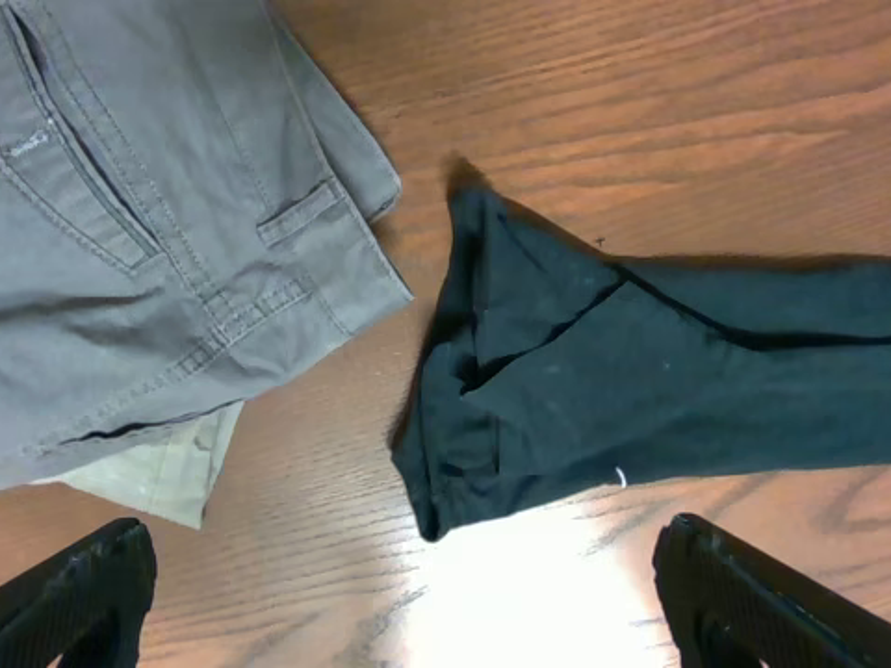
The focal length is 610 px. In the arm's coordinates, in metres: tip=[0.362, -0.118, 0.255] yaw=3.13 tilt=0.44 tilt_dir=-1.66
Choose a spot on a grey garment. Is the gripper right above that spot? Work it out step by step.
Grey garment: pixel (103, 177)
Spot straight below the gripper: (389, 383)
Offset right in the picture ≈ -0.123 m
Offset up in the picture ≈ 0.096 m
Picture right, in the arm's axes = (cos(yaw), sin(yaw)) = (cos(3.13), sin(3.13)) = (-1.000, 0.012)
Picture up, in the arm's axes = (-sin(yaw), cos(yaw)) = (-0.012, -1.000)
Move = offset right × picture right + offset up × picture up = -0.123 × (-1.000, 0.012) + 0.096 × (-0.012, -1.000) = (0.122, -0.097) m
New position = tip + move = (0.362, -0.118) + (0.122, -0.097) = (0.484, -0.215) m
Distance to move = √(0.122² + (-0.097)²) = 0.156 m
Lined up (within 0.02 m)? 0.156 ≥ 0.02, so no
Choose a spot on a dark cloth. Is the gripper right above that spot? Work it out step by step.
Dark cloth: pixel (652, 370)
Spot straight below the gripper: (389, 383)
Offset right in the picture ≈ 0.149 m
Offset up in the picture ≈ 0.011 m
Picture right, in the arm's axes = (cos(yaw), sin(yaw)) = (cos(3.13), sin(3.13)) = (-1.000, 0.012)
Picture up, in the arm's axes = (-sin(yaw), cos(yaw)) = (-0.012, -1.000)
Move = offset right × picture right + offset up × picture up = 0.149 × (-1.000, 0.012) + 0.011 × (-0.012, -1.000) = (-0.149, -0.009) m
New position = tip + move = (0.362, -0.118) + (-0.149, -0.009) = (0.213, -0.127) m
Distance to move = √((-0.149)² + (-0.009)²) = 0.149 m
Lined up (within 0.02 m)? 0.149 ≥ 0.02, so no
